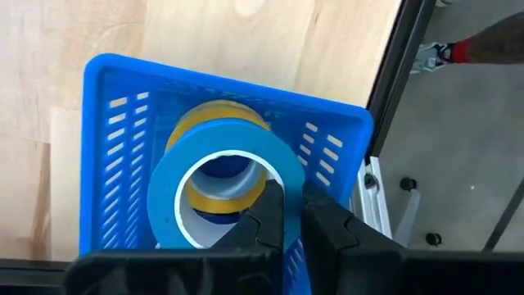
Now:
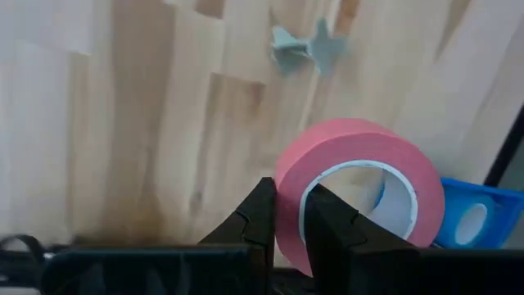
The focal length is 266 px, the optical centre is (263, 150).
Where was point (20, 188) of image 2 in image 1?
out of view
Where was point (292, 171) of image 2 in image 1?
moved
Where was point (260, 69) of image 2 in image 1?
out of view
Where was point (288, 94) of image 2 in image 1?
out of view
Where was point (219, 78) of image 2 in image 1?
out of view
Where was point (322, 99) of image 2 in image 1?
out of view
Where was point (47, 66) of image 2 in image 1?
out of view
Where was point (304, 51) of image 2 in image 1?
out of view
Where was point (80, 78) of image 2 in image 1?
out of view
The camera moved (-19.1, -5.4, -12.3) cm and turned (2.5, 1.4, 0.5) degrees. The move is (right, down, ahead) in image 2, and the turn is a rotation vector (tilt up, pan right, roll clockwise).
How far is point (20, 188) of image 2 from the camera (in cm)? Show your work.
Same point in image 1: out of view, so can't triangulate
Depth by eye ≈ 21.1 cm
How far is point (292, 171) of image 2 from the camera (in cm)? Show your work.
Same point in image 1: it moved, so can't triangulate
Depth by eye ≈ 9.0 cm
